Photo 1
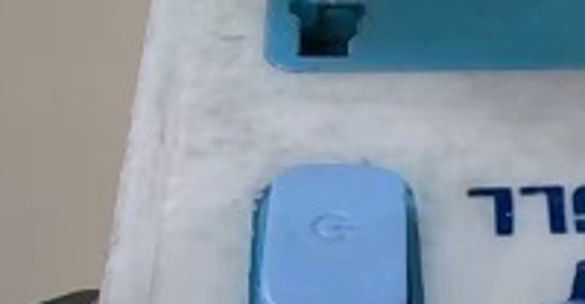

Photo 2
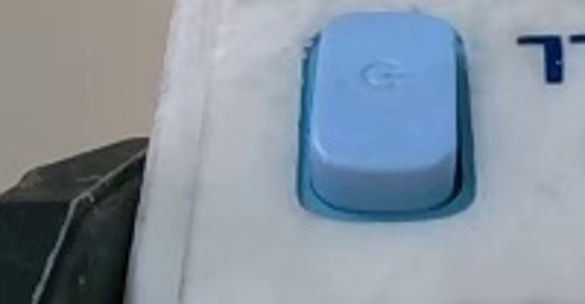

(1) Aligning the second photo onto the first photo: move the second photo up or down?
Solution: down
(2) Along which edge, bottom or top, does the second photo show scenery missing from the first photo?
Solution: bottom
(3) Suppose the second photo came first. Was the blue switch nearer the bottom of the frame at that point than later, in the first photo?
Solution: no
